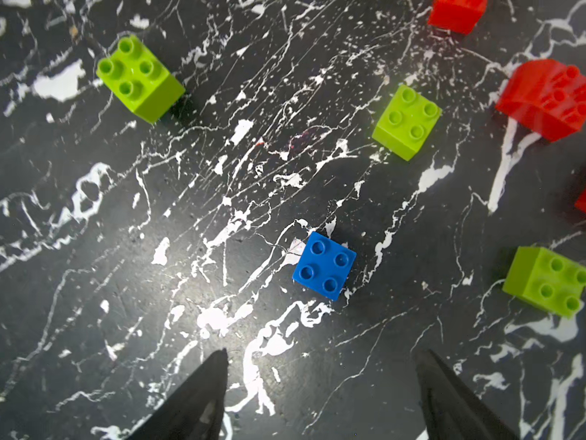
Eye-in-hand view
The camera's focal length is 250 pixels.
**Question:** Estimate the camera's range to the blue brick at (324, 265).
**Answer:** about 0.155 m

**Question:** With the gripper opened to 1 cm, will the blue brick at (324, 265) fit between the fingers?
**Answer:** no

